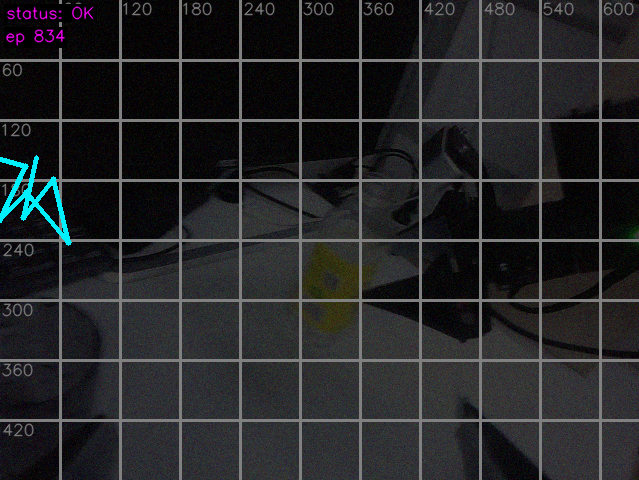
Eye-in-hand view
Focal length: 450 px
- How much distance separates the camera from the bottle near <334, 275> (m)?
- 0.365 m
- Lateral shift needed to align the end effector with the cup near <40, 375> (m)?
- left 0.176 m
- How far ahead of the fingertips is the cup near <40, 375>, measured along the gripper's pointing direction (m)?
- 0.147 m
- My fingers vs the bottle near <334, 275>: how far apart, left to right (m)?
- right 0.013 m
